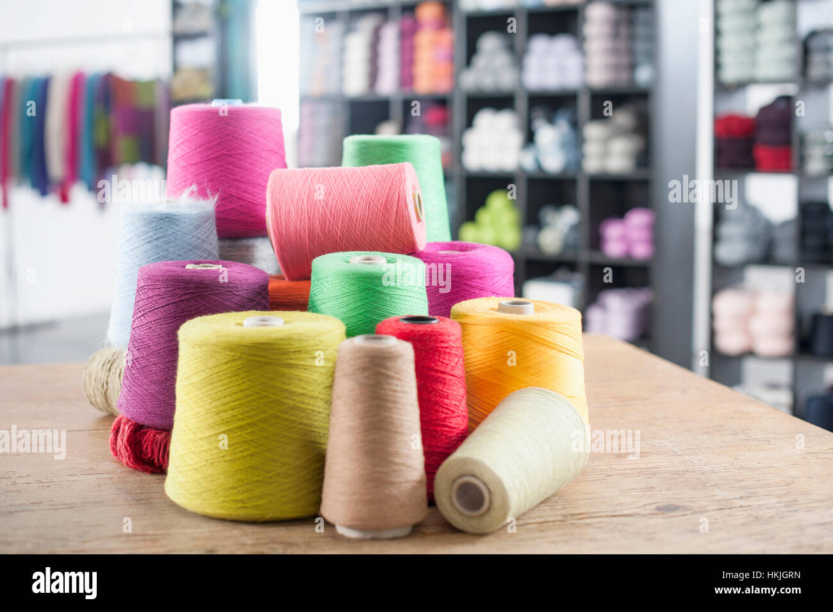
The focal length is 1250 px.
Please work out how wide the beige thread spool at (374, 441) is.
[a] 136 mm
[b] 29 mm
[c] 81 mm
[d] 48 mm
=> c
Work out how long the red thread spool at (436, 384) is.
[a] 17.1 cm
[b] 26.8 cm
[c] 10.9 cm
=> a
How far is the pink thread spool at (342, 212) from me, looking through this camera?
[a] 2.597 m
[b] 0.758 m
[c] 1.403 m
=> c
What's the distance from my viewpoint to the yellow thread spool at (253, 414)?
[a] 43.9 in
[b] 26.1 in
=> a
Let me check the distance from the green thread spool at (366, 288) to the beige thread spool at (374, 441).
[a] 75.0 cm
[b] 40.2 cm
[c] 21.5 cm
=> c
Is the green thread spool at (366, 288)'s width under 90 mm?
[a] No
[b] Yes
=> a
